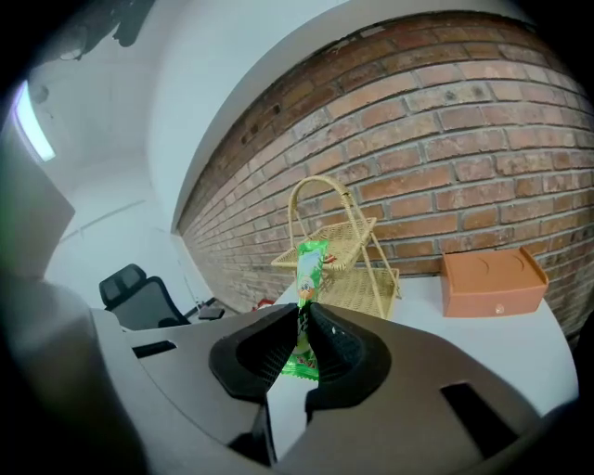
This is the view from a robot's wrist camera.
Prompt: Farther one, the two-tier wicker basket at (357, 288) or the packet at (310, 264)?
Response: the two-tier wicker basket

Prompt: I'm trying to tell which is farther from the camera, the spot at pixel (230, 289) or the spot at pixel (272, 154).
Response: the spot at pixel (230, 289)

Prompt: Compute the norm of the vector from the spot at pixel (395, 126) to the two-tier wicker basket at (357, 288). Roughly is fine. Say it as you would aloud.
Response: forty-three centimetres

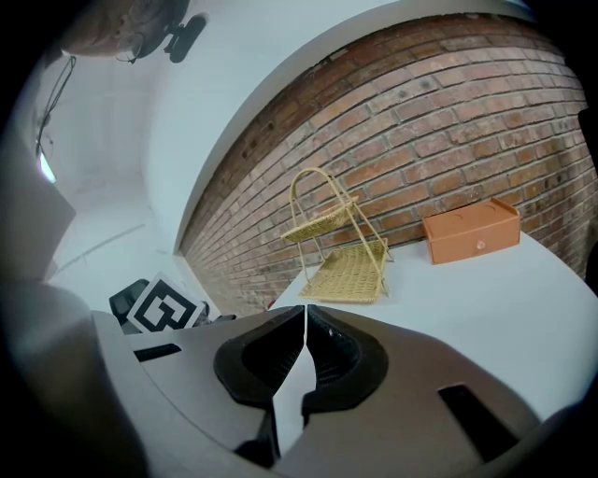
Prompt: Farther one, the basket at (348, 270) or the spot at pixel (210, 232)?
Response: the spot at pixel (210, 232)

Prompt: I'm trying to tell which is farther from the camera, the spot at pixel (351, 125) or the spot at pixel (281, 188).
Response: the spot at pixel (281, 188)

Prompt: Compute the norm of the vector from the spot at pixel (210, 232) to the basket at (348, 270). Roughly is fine. Say it as you would aloud.
Response: one hundred twelve centimetres

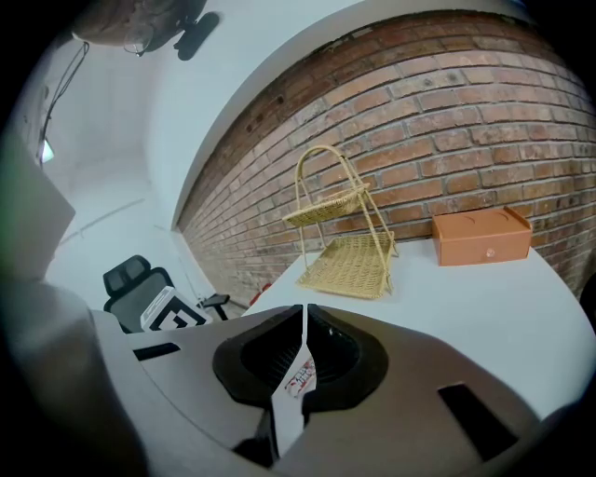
Prompt: Farther one, the spot at pixel (298, 215) or the two-tier wicker basket at (350, 251)?
Response: the two-tier wicker basket at (350, 251)

Prompt: I'm trying to tell which is farther from the camera, the spot at pixel (185, 208) or the spot at pixel (220, 145).
Response: the spot at pixel (185, 208)

Prompt: Compute the norm of the vector from the two-tier wicker basket at (350, 251) to the spot at pixel (220, 145). Roughly is fine. Say it as you would aloud.
Response: eighty-six centimetres

